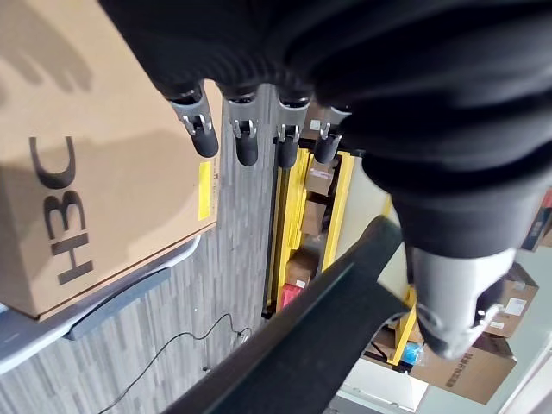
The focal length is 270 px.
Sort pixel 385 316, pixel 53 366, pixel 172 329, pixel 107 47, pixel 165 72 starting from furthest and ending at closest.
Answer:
pixel 172 329, pixel 53 366, pixel 107 47, pixel 385 316, pixel 165 72

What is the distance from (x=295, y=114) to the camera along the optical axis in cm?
13.7

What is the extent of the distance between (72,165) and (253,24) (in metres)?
0.23

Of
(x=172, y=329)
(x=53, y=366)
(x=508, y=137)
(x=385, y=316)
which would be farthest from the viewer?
(x=172, y=329)

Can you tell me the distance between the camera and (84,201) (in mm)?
234

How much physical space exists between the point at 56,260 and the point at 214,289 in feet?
4.10

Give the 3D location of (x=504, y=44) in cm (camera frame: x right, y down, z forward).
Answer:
(3.5, -2.8, 4.1)

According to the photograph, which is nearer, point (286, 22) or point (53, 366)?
point (286, 22)

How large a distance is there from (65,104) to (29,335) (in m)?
0.23

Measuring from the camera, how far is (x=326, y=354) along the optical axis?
12.3cm

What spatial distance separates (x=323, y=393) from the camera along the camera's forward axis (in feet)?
0.37

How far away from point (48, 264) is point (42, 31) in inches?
6.75

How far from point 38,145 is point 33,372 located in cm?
82.4

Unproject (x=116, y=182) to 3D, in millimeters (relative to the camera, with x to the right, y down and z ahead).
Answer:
(-157, -40, 257)

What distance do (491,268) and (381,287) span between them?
0.11 m

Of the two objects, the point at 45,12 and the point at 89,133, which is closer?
the point at 45,12

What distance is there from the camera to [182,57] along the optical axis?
0.234 feet

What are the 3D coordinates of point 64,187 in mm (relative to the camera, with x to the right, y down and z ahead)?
(-174, -30, 216)

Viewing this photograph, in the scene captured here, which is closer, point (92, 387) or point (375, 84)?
point (375, 84)

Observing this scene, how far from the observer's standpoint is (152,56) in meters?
0.07

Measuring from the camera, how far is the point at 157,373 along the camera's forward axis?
1.16m

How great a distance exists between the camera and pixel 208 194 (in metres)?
0.41

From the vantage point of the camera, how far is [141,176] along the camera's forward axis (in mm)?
281
